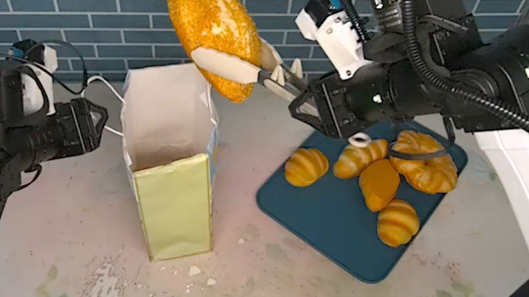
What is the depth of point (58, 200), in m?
1.064
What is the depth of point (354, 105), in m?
0.562
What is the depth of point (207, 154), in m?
0.791
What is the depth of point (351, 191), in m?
1.048
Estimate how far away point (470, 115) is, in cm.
42.9
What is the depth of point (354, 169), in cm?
106.2
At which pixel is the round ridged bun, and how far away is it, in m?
(305, 168), 1.048 m
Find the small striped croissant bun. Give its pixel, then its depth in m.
(399, 221), 0.978 m
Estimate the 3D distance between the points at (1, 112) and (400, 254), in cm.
71.1
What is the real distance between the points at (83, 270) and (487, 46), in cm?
74.9
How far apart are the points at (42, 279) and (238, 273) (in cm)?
33.4
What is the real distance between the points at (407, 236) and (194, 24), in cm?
55.4
